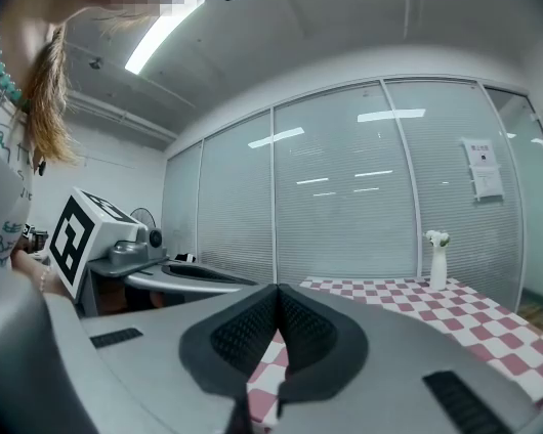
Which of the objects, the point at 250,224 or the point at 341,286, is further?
the point at 250,224

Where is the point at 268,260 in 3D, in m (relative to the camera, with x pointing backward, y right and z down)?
(-1.316, -0.024, 0.377)

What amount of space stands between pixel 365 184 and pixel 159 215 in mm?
2959

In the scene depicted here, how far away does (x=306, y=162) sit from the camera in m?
1.21

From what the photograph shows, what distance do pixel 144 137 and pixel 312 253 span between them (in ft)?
11.16

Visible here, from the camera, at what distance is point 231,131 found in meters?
1.68

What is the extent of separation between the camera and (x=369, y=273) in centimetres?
93.7

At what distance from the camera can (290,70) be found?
1328 mm

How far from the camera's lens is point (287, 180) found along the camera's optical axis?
4.214 ft

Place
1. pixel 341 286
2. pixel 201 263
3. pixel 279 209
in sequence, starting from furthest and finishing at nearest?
pixel 201 263 > pixel 279 209 > pixel 341 286

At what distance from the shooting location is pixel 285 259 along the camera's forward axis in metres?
1.25

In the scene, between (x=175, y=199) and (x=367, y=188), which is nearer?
(x=367, y=188)

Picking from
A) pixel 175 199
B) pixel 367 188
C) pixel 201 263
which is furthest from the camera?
pixel 175 199

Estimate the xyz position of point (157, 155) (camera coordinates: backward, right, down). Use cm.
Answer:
(-242.0, -215.2, -113.1)

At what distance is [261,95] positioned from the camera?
4.893ft

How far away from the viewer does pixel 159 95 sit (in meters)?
1.85

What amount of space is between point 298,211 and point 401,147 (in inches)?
36.52

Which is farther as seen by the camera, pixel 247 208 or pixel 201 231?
pixel 201 231

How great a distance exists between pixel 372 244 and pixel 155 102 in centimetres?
365.0

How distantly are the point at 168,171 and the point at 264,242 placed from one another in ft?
7.47

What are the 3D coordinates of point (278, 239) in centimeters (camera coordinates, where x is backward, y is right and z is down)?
(-129.3, 5.5, 18.6)

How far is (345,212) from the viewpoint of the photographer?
104.4 centimetres

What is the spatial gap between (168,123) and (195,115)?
783 mm
